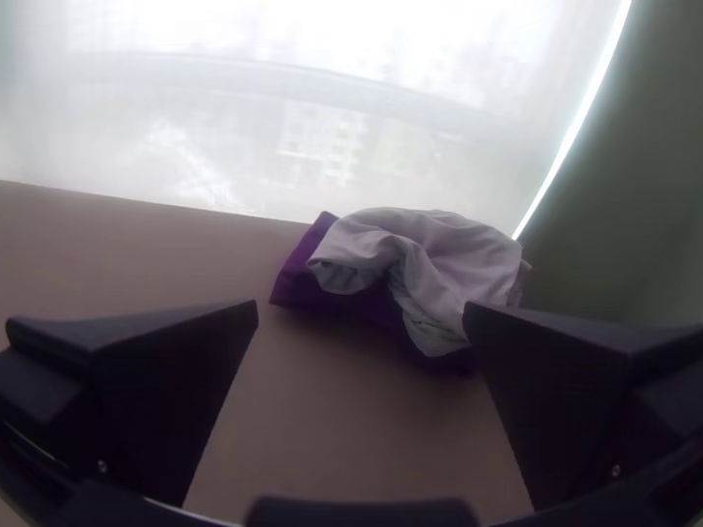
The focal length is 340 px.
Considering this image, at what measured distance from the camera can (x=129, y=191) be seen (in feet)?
2.283

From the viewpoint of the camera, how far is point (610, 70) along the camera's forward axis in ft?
1.583

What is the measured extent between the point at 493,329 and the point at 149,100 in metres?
0.764

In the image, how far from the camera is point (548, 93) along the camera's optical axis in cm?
55.7

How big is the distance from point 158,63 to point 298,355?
24.72 inches

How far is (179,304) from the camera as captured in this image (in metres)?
0.376

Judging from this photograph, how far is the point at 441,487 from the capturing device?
0.290 metres

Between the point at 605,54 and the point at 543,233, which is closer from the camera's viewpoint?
the point at 605,54

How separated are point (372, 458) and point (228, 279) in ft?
0.926

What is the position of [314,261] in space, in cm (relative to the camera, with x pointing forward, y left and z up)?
(37.5, 4.1, 0.2)

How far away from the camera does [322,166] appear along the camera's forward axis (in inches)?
27.49

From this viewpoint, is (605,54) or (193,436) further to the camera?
(605,54)

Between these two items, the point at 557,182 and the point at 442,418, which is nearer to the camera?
the point at 442,418

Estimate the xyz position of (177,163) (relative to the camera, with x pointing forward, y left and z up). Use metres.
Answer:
(0.661, 0.397, 0.215)

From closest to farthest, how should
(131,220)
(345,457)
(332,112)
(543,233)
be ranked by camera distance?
(345,457), (131,220), (332,112), (543,233)

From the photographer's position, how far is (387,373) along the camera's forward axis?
0.384 meters

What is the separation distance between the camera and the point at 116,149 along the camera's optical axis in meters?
0.622

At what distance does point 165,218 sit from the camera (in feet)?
1.540

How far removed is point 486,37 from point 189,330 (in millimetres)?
684

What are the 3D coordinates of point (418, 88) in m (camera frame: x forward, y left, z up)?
(0.583, -0.130, 0.340)

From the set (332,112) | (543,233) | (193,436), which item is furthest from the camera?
(543,233)

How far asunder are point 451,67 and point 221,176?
541 millimetres

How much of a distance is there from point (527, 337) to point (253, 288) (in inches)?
15.49
